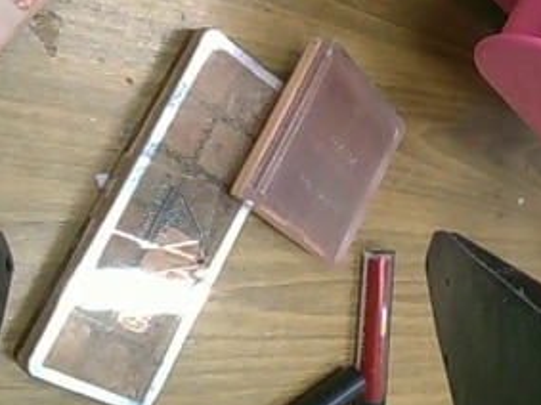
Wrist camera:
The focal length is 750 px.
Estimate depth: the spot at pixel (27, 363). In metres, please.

Estimated at 0.23 metres.

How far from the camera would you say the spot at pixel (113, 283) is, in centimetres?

Its depth is about 25 centimetres.

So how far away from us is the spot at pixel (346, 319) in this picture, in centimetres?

33 centimetres.

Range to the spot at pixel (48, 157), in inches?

About 9 inches.

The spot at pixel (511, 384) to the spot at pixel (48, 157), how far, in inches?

roughly 7 inches

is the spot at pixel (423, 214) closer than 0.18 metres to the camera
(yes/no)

No.

